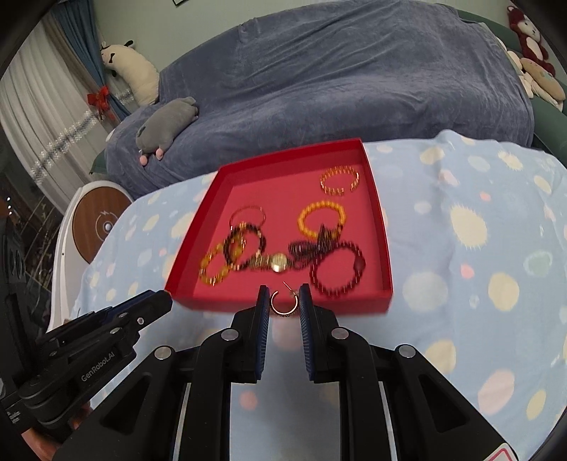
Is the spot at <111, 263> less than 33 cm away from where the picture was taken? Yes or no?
no

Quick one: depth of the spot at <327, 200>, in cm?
The camera is 30.0 cm from the spot at <327, 200>.

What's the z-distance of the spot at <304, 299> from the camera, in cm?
Roughly 10.5 cm.

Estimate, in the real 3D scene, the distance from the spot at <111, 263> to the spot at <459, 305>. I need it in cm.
65.0 cm

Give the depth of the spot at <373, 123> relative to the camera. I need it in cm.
66.2 cm.

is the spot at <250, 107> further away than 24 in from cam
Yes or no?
yes

